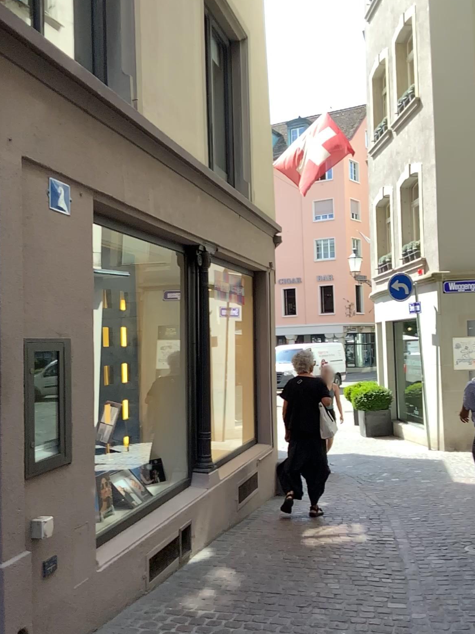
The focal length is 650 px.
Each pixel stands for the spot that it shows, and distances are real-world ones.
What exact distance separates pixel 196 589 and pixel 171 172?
9.41 ft

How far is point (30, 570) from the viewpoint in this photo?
9.74 ft

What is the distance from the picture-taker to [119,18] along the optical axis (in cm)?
434

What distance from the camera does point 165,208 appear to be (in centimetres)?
459

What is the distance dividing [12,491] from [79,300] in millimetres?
1121

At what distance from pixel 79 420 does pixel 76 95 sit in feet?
5.61

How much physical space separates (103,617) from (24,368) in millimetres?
1650

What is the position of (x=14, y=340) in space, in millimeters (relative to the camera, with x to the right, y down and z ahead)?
(-995, 106, 2945)

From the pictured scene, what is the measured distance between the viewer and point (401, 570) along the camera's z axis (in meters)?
4.59

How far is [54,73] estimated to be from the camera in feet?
10.6

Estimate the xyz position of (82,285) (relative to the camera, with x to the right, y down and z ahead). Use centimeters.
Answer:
(-86, -17, 364)

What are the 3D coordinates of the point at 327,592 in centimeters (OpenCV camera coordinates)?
(58, 177, 416)

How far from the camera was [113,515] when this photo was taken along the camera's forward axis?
14.4 feet

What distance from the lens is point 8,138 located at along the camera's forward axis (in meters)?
2.93

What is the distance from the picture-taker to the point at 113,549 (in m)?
3.84

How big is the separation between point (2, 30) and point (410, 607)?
376 centimetres

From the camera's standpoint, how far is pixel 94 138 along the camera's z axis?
3712 mm
